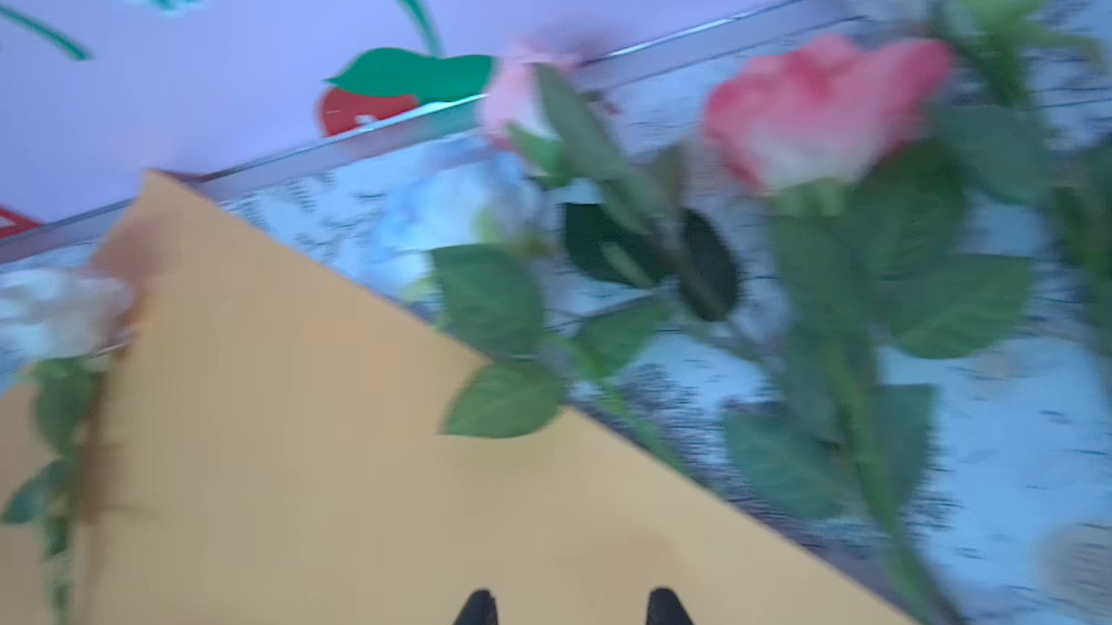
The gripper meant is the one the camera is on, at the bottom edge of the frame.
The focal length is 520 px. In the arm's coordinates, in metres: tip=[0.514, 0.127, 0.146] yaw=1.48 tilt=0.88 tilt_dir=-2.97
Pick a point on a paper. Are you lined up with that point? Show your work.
Paper: pixel (303, 529)
Where the gripper would land if it went straight down: (661, 579)
Gap right in the picture ≈ -0.179 m
Gap up in the picture ≈ 0.019 m
Picture right, in the arm's axes = (cos(yaw), sin(yaw)) = (cos(1.48), sin(1.48)) = (0.091, 0.996)
Picture up, in the arm's axes = (-sin(yaw), cos(yaw)) = (-0.996, 0.091)
Move = gap right × picture right + gap up × picture up = -0.179 × (0.091, 0.996) + 0.019 × (-0.996, 0.091) = (-0.035, -0.177) m
New position = tip + move = (0.514, 0.127) + (-0.035, -0.177) = (0.479, -0.050) m
Distance to move = √((-0.035)² + (-0.177)²) = 0.180 m
Lined up (within 0.02 m)? 0.180 ≥ 0.02, so no
